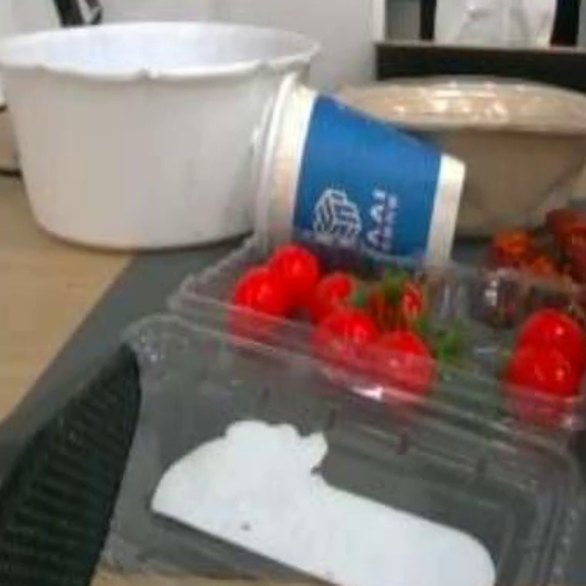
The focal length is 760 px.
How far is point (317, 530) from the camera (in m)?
0.259
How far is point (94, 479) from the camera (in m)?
0.103
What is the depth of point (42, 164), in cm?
46.7
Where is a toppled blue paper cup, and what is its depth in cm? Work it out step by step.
Location: (351, 180)
Edges: (260, 155), (460, 191)
Apparent span = √((460 - 260)² + (191 - 155)²) = 203 px
True span ≈ 11.5 cm
Distance = focal length × true span / apparent span = 760 × 11.5 / 203 = 43.1 cm
